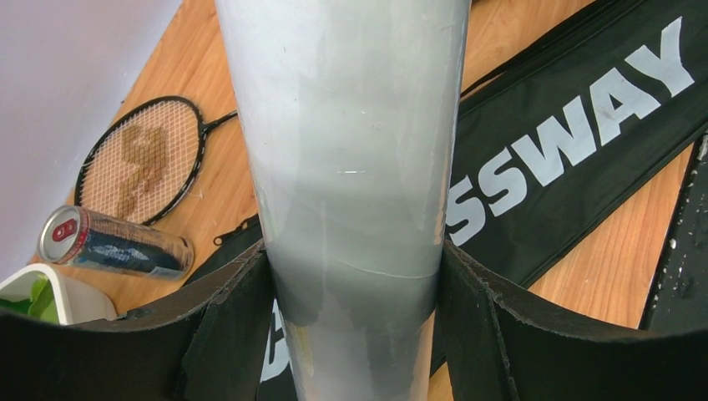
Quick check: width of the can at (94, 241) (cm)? 5.0cm
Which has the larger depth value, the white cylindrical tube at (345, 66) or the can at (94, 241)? the can
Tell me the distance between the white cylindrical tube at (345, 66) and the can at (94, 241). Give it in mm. 342mm
